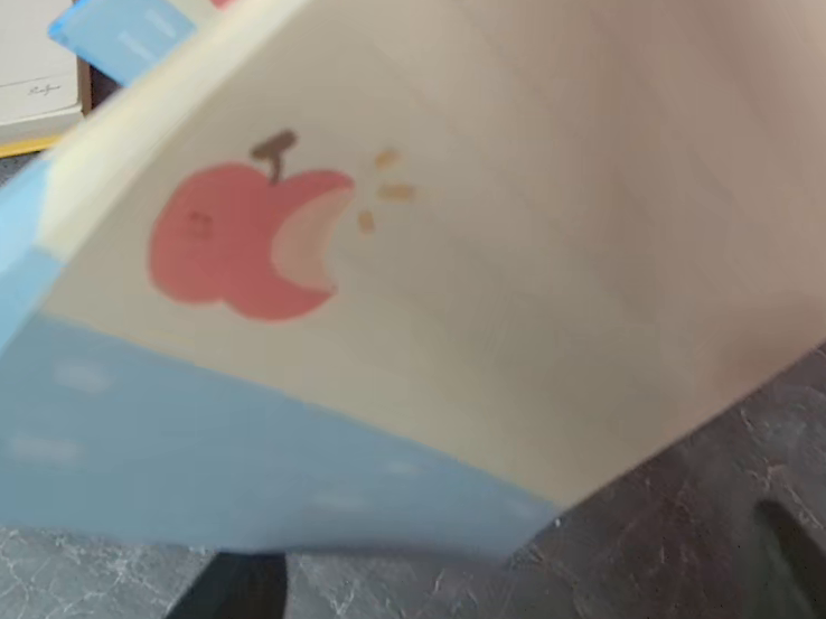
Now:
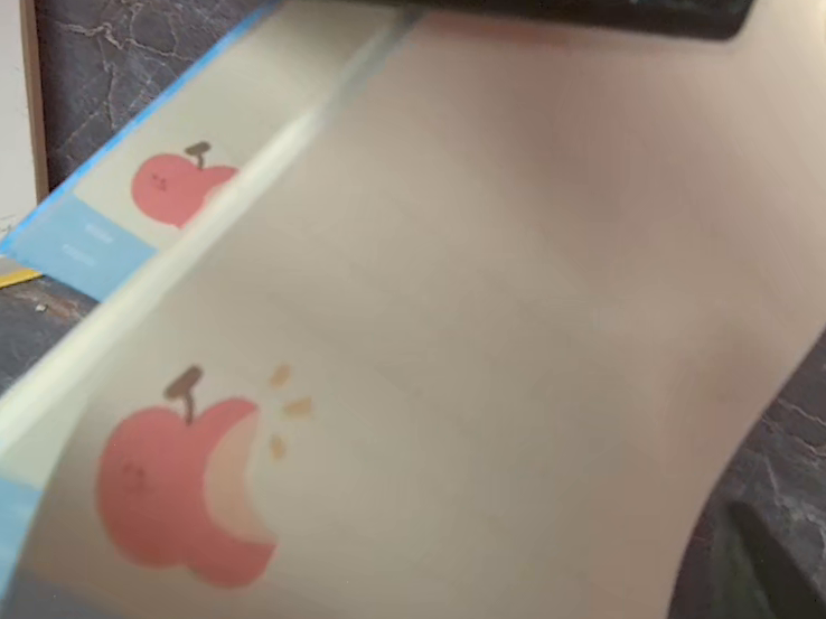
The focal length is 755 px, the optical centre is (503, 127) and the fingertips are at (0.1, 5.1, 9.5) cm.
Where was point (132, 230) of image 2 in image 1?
[197, 20]
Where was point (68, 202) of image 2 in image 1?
out of view
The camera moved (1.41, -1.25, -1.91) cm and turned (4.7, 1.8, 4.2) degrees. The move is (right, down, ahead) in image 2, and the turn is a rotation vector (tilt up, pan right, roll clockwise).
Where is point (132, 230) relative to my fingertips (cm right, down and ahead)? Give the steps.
Same point in image 1: (197, 20)
Lens distortion: small, but non-square pixels can throw off triangulation
Estimated depth ≈ 11.7 cm
Right of the camera = (x - centre x) · depth / focal length = (132 - 503) · 11.7 / 755 = -5.7 cm
Down from the camera = (y - centre y) · depth / focal length = (230 - 127) · 11.7 / 755 = 1.6 cm
Offset = (right, down, depth) - fingertips = (-5.7, 1.6, 11.7) - (0.1, 5.1, 9.5) = (-5.8, -3.5, 2.2) cm
If I closed now, would that point be between the fingertips? no
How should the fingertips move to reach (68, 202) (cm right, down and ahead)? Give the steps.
Same point in image 1: out of view, so can't triangulate
Estimated depth ≈ 11.6 cm
Right of the camera = (x - centre x) · depth / focal length = (68 - 503) · 11.6 / 755 = -6.7 cm
Down from the camera = (y - centre y) · depth / focal length = (202 - 127) · 11.6 / 755 = 1.2 cm
Offset = (right, down, depth) - fingertips = (-6.7, 1.2, 11.6) - (0.1, 5.1, 9.5) = (-6.8, -3.9, 2.1) cm
If I closed now, would that point be between the fingertips? no
